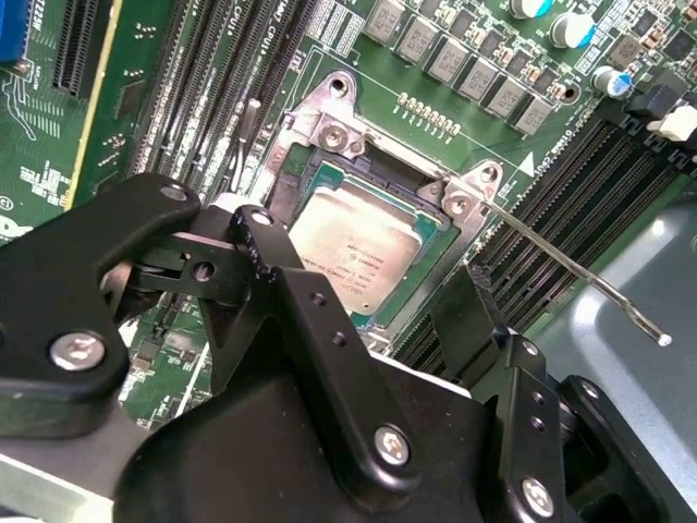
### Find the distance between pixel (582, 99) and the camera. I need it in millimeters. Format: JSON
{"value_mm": 130}

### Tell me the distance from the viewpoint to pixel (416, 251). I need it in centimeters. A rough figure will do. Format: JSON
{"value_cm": 15}

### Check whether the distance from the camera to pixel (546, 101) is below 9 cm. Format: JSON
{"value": false}

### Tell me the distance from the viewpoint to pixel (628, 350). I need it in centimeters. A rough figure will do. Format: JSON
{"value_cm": 15}

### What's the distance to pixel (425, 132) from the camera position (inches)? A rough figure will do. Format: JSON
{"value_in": 5}

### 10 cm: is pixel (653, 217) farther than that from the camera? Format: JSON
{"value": true}

